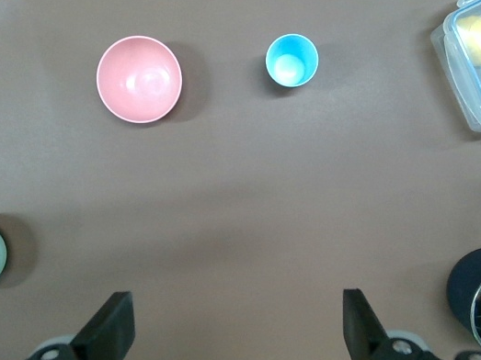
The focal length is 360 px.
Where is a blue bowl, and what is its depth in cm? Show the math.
Position in the image: (292, 55)
Endpoints: (292, 34), (292, 86)
Size in the image = 86 − 34 = 52 px
Actual size ≈ 8.4 cm
Depth = focal length × actual size / size in the image = 360 × 8.4 / 52 = 58.2 cm
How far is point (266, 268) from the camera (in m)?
0.63
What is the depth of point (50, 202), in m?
0.62
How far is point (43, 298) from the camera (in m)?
0.64
